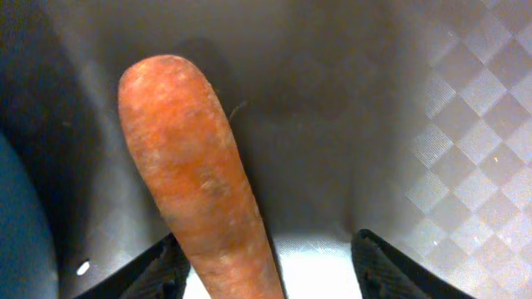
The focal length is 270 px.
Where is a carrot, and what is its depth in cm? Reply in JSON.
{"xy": [179, 140], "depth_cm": 6.4}
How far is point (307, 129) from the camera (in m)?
0.093
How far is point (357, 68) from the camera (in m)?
0.090
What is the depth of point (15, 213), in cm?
7.3
